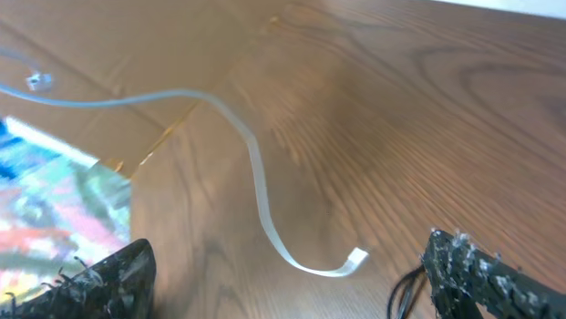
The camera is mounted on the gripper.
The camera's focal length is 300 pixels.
**Question:** Which one is less deep in the scene, the spot at <421, 155> or the spot at <23, 51>?
**Answer:** spot at <421, 155>

**Question:** What's the z-distance of the spot at <241, 56> from the camera (inches)? Digits only.
**Answer:** 34.1

**Question:** Is the spot at <334, 107> or the spot at <268, 110> the nearer one?
**Answer:** spot at <334, 107>

**Question:** depth of the spot at <353, 40>
Use inches. Digits only.
**Answer:** 22.4

**Question:** Let me know the depth of the spot at <85, 25>. Use inches. Digits only.
**Answer:** 27.4

